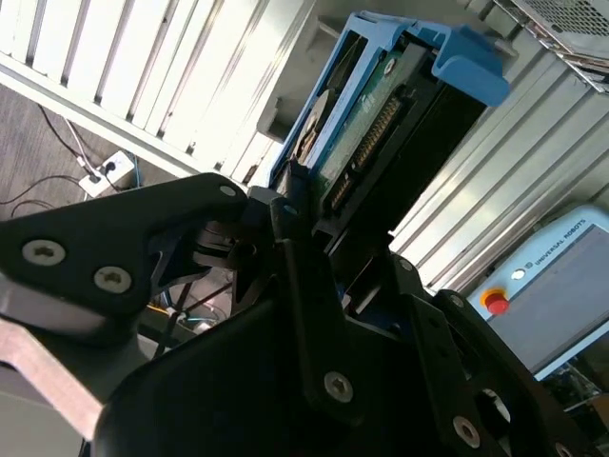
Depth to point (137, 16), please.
40.0 cm
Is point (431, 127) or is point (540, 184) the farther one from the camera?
point (540, 184)
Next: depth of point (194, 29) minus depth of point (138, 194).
31.5 cm
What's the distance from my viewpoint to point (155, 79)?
43.4 cm
